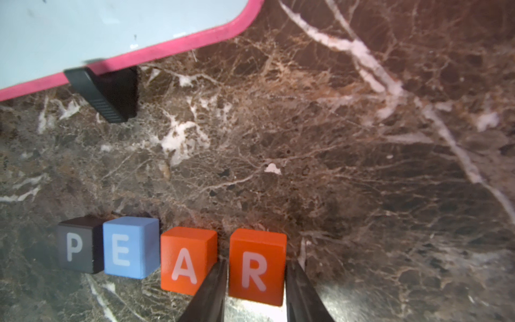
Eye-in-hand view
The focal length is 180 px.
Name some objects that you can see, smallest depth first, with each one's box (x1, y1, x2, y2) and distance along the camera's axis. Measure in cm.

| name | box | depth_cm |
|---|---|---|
| pink-framed whiteboard | [0, 0, 264, 101] | 9.8 |
| blue letter cube | [103, 216, 160, 279] | 10.8 |
| black letter cube | [57, 217, 105, 273] | 11.6 |

